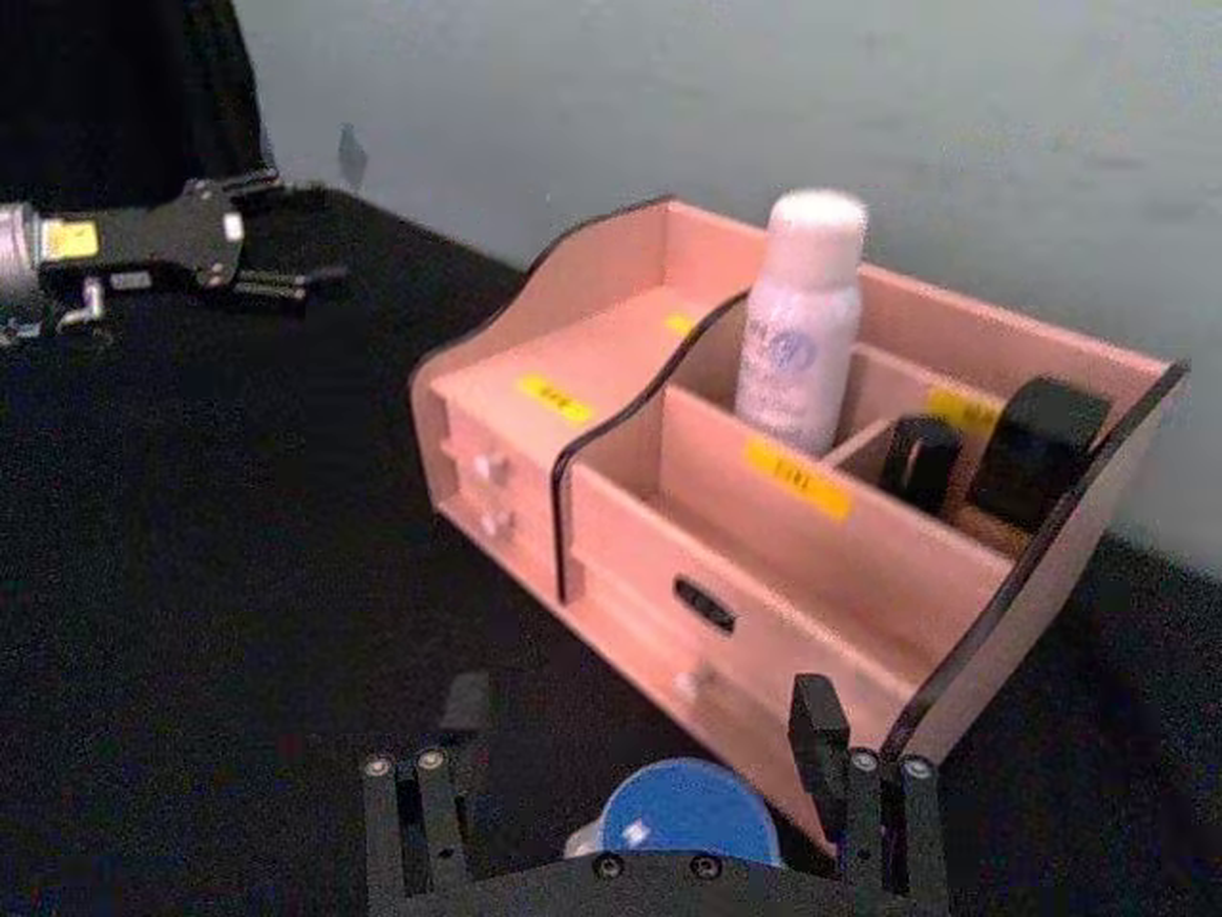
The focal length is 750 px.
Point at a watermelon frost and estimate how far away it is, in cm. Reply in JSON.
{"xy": [676, 814], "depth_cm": 23.0}
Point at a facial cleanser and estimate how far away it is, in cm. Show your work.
Pixel: (802, 316)
Edge pixels: (777, 438), (828, 189)
Apparent size = sqrt((828 - 777)**2 + (438 - 189)**2) = 254 px
True size ~ 9.9 cm
Distance from the camera = focal length * true size / apparent size = 750 * 9.9 / 254 = 29.2 cm
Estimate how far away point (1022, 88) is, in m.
0.364
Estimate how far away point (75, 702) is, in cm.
33.1
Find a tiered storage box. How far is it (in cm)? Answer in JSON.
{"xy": [629, 514], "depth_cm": 29.9}
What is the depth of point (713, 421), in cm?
32.3
